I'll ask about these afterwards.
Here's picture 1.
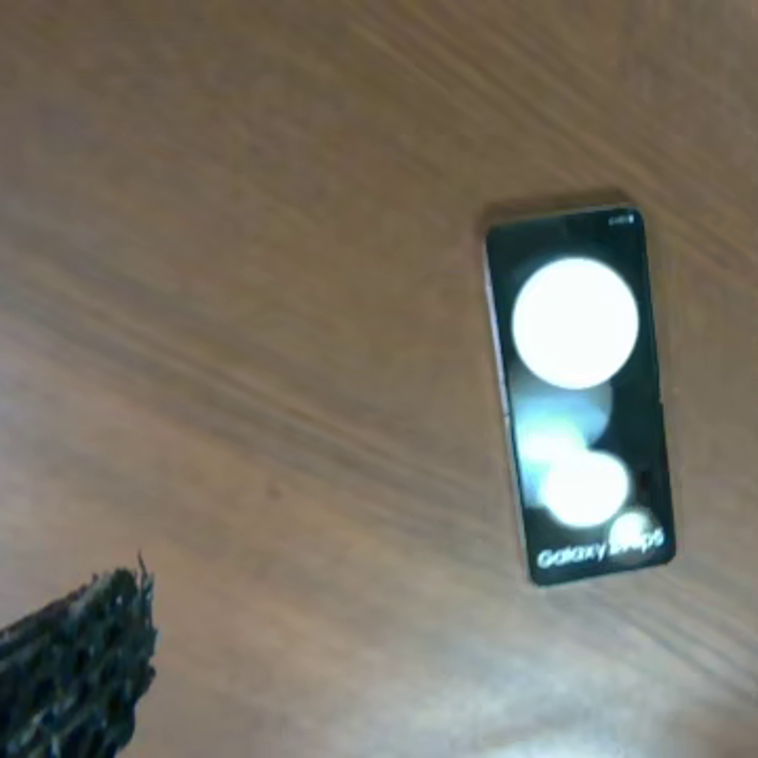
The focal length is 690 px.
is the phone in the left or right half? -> Right
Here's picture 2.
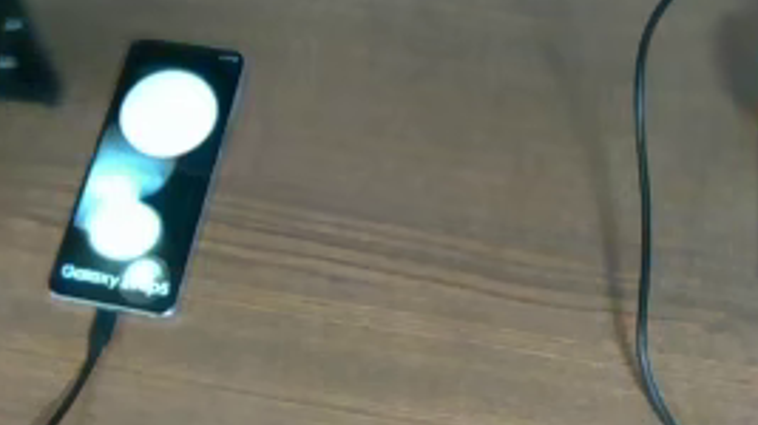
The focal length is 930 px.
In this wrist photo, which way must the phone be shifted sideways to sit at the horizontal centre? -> Right
